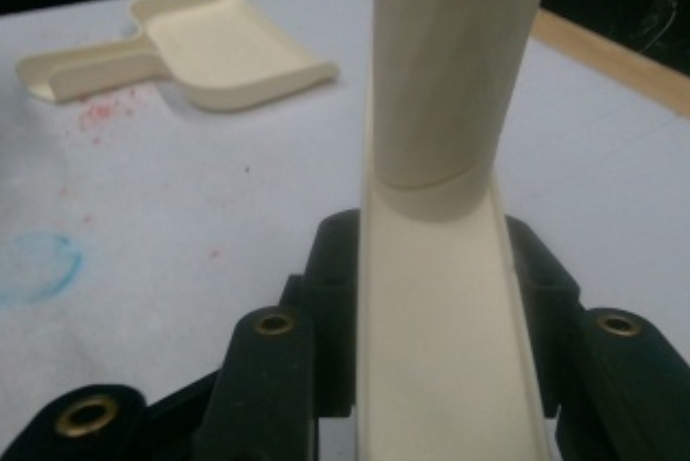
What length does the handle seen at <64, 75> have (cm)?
I'd put the handle seen at <64, 75> at 8.7 centimetres.

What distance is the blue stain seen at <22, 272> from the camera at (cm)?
Somewhere near 21.4 centimetres.

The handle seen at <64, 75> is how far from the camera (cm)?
29.8 centimetres from the camera.

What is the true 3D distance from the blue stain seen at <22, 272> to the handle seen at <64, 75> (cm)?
roughly 14.9 centimetres

